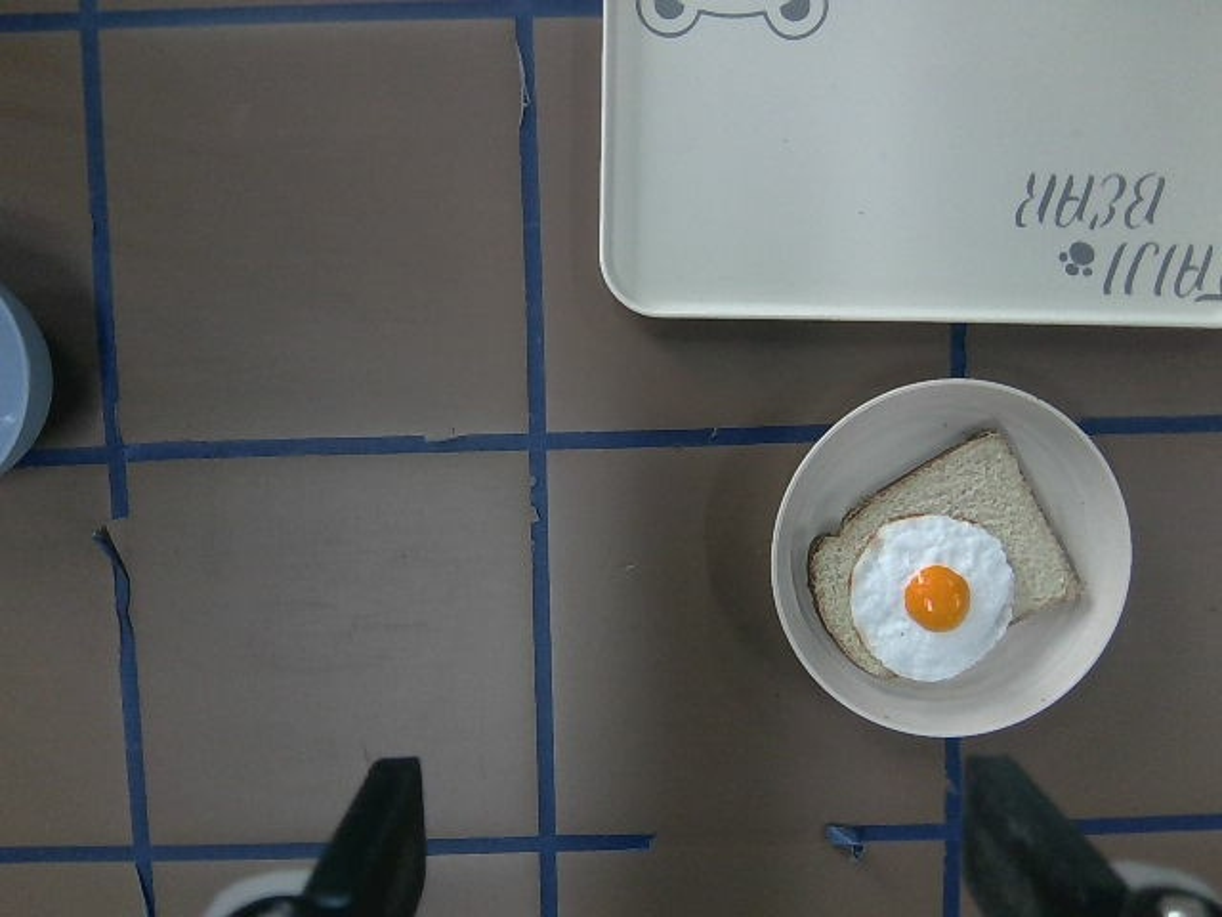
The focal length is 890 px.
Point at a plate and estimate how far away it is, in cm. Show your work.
Position in the image: (898, 430)
Endpoints: (772, 558), (1131, 558)
Size in pixels = 1131 - 772 = 359 px
Real size: about 19.7 cm
Depth = focal length * real size / size in pixels = 890 * 19.7 / 359 = 48.8 cm
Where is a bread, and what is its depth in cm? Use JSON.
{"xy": [974, 482], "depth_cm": 48.7}
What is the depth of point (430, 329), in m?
0.50
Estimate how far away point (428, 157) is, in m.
0.49
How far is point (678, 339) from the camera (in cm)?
49.8
